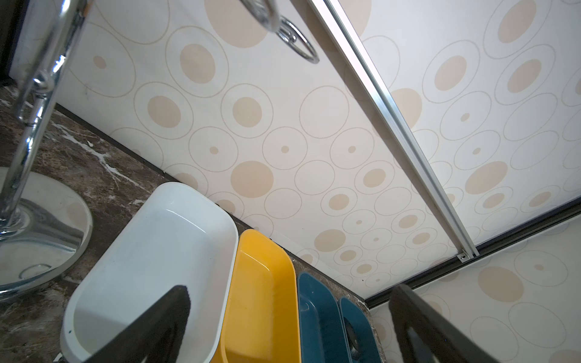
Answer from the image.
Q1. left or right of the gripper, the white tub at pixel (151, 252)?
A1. left

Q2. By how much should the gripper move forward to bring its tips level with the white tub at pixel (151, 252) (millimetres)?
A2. ~177 mm

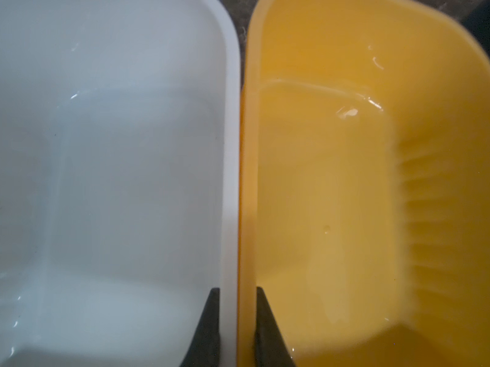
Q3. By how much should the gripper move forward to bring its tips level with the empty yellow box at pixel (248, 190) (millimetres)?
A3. ~6 mm

